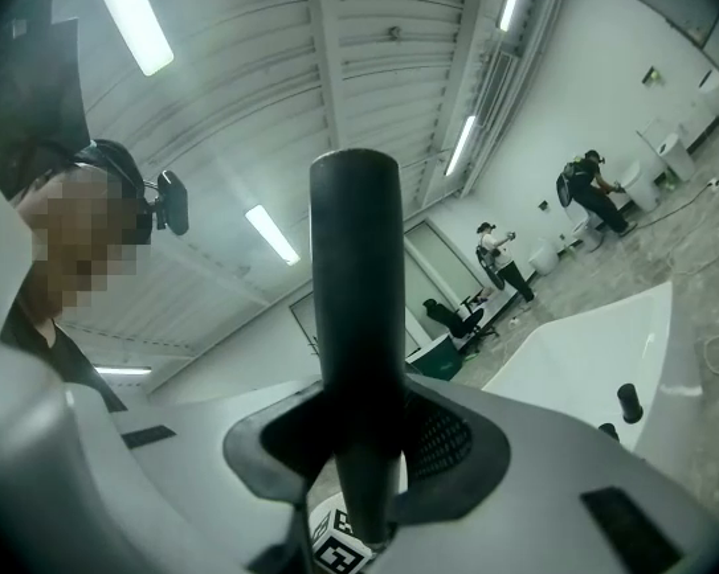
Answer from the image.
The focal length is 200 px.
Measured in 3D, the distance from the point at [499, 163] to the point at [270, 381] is 5.6 m.
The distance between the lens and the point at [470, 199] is 3.8 m.
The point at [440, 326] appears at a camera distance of 3.2 m.
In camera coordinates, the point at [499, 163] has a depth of 2.8 m.
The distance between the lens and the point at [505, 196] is 3.1 m.
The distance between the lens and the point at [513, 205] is 3.1 m.
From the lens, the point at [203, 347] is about 3.0 m away.
